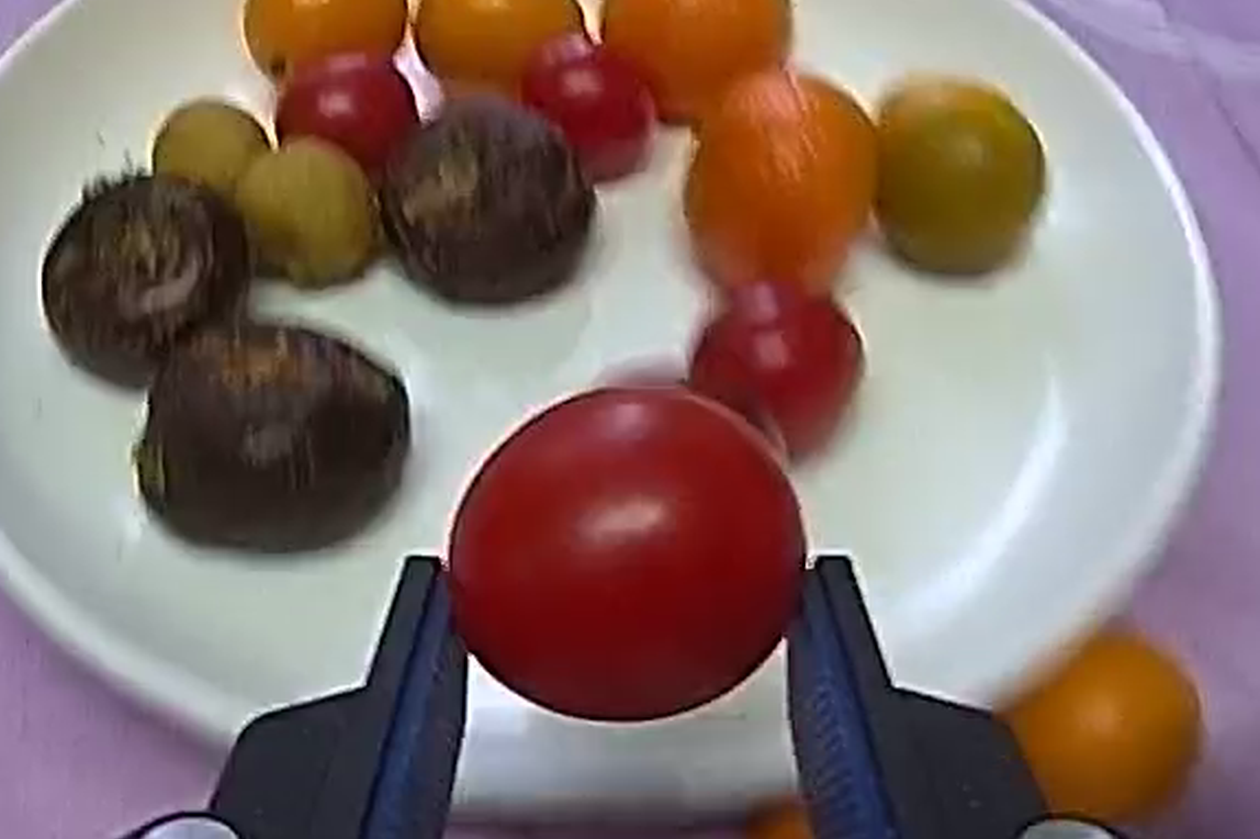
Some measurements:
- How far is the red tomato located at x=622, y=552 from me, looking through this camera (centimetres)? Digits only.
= 10.6
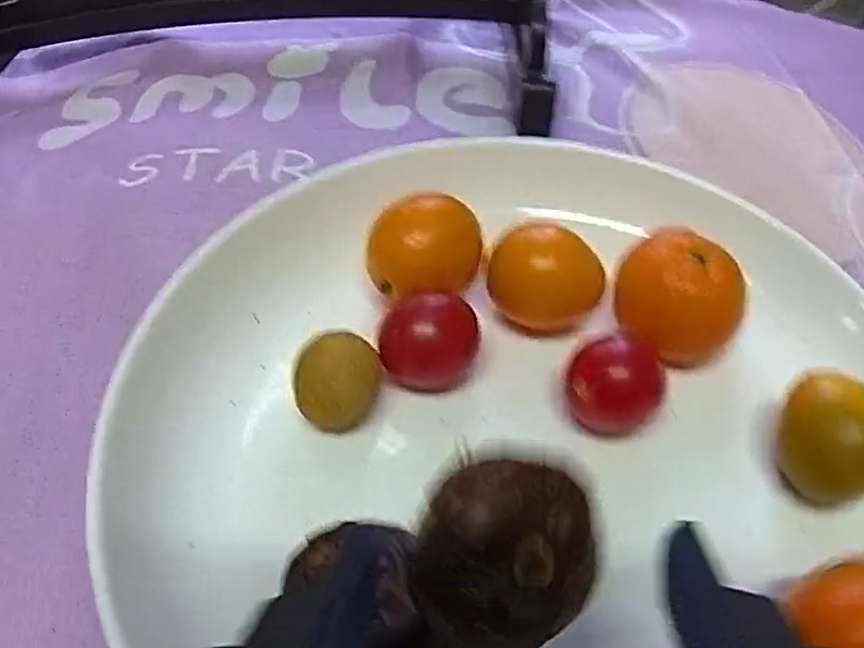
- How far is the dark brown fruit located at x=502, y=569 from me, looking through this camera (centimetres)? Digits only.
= 11.3
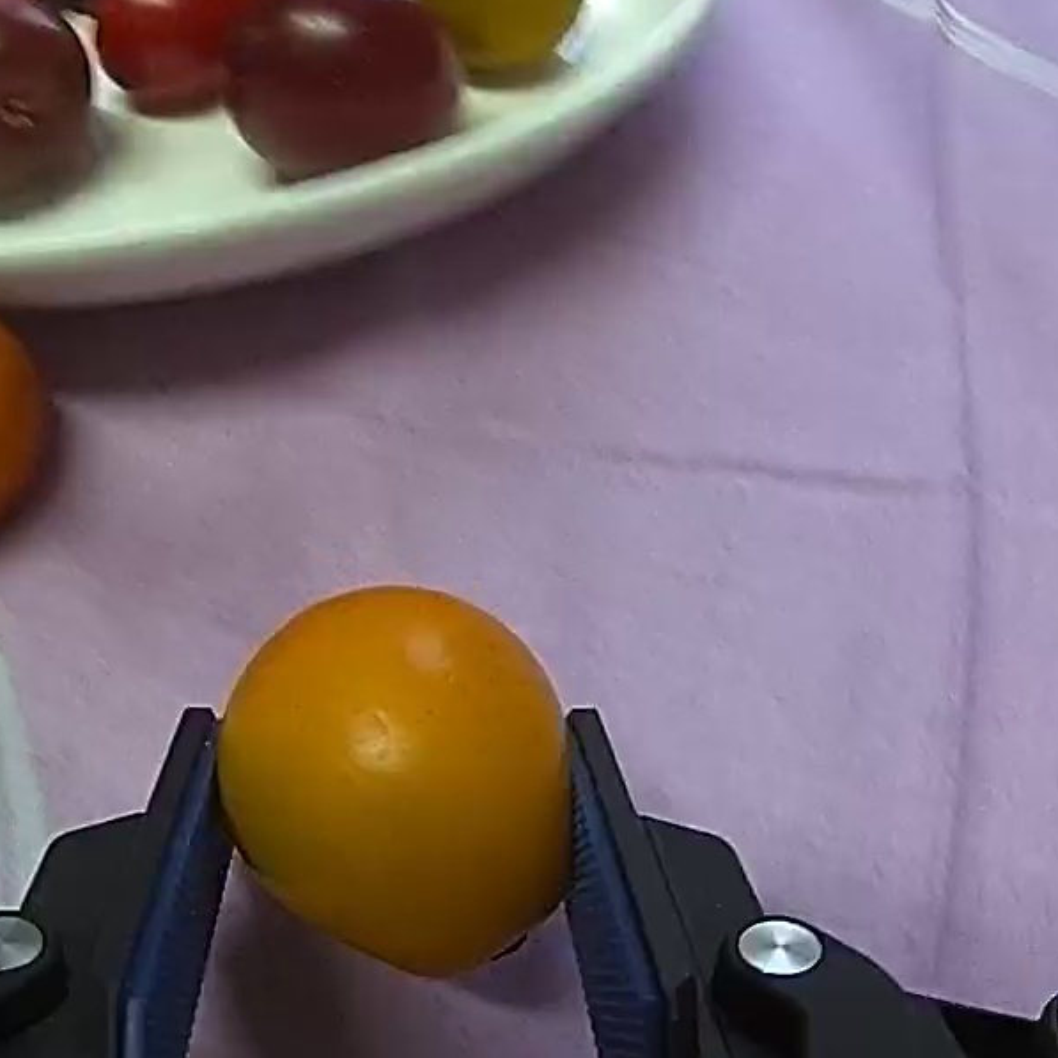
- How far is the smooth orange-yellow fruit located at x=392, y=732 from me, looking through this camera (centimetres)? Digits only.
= 10.0
